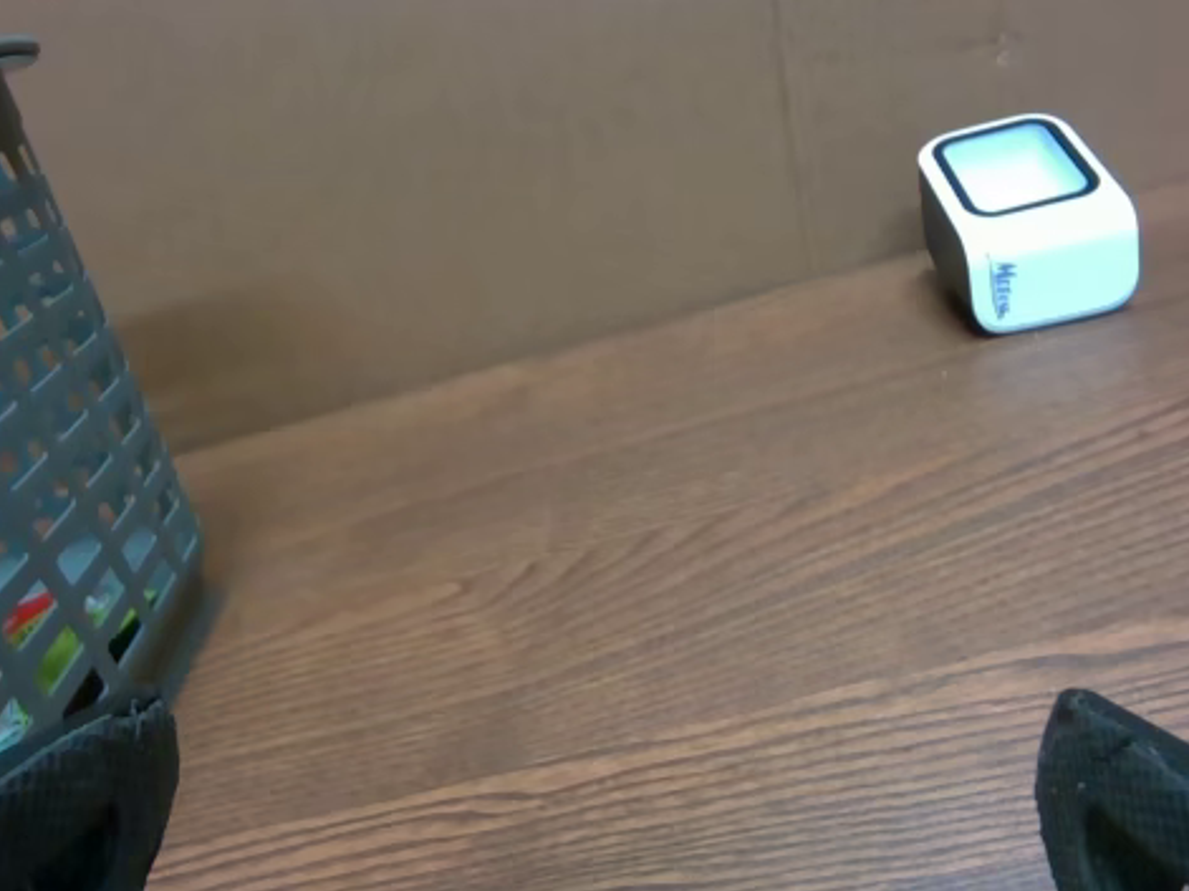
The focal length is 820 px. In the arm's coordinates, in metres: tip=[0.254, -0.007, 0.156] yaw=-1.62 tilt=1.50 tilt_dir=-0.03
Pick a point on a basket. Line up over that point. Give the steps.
Basket: pixel (13, 442)
Spot straight below the gripper: below the picture
Error right in the picture ≈ -0.231 m
Error up in the picture ≈ 0.197 m
Picture right, in the arm's axes = (cos(yaw), sin(yaw)) = (cos(-1.62), sin(-1.62)) = (-0.049, -0.999)
Picture up, in the arm's axes = (-sin(yaw), cos(yaw)) = (0.999, -0.049)
Move = error right × picture right + error up × picture up = -0.231 × (-0.049, -0.999) + 0.197 × (0.999, -0.049) = (0.208, 0.221) m
Target = tip + move = (0.254, -0.007) + (0.208, 0.221) = (0.462, 0.214) m
Length of the move = √(0.208² + 0.221²) = 0.303 m
Lined up before moving (within 0.02 m)? 0.303 ≥ 0.02, so no
